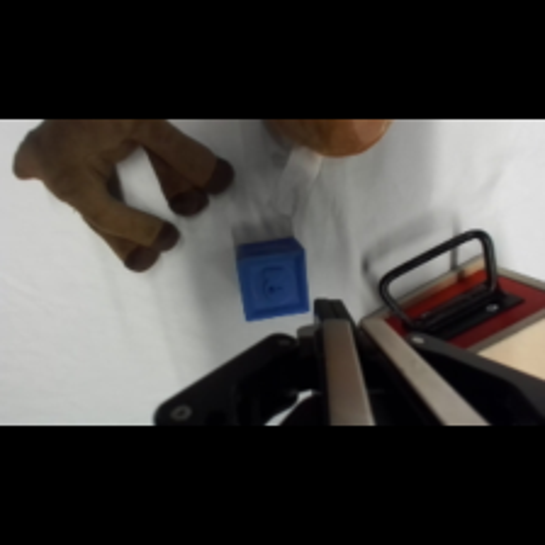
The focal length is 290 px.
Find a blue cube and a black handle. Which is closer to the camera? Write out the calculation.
Blue cube: pixel (273, 278), depth ≈ 24.5 cm
Black handle: pixel (444, 273), depth ≈ 31.3 cm
Depths: 24.5 < 31.3
Answer: blue cube
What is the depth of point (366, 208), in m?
0.283
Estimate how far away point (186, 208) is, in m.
0.249
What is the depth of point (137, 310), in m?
0.292
